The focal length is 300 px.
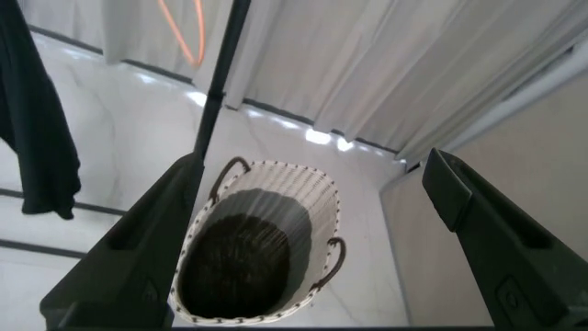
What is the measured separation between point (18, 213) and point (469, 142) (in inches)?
64.99

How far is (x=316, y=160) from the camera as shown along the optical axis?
5.035 ft

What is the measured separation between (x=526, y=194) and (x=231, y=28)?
1.108 m

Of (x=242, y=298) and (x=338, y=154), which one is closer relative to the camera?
(x=242, y=298)

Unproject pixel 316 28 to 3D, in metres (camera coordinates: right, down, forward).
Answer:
(0.095, -0.556, 1.205)

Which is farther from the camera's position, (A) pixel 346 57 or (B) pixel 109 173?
(A) pixel 346 57

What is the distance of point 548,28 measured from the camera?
119.1 cm

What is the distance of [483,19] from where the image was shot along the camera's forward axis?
1171mm

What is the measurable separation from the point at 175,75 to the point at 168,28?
221mm

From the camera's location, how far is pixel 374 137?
174.4cm

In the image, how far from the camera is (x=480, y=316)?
1025mm

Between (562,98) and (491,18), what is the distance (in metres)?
0.421

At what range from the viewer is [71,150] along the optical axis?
0.588 m

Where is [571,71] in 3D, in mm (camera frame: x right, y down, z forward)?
(1043, -354, 1101)

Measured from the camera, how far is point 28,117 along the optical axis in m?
0.487

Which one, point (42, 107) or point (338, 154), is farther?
point (338, 154)

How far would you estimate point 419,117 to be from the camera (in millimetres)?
1619

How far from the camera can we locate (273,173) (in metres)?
0.853

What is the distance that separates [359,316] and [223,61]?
1.113 metres

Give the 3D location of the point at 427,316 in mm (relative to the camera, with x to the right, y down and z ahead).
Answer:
(548, 615, 1197)

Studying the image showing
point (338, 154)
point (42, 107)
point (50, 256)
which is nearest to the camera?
point (42, 107)

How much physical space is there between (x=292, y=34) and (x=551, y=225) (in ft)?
3.717

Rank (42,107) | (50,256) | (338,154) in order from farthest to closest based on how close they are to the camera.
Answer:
(338,154) → (50,256) → (42,107)
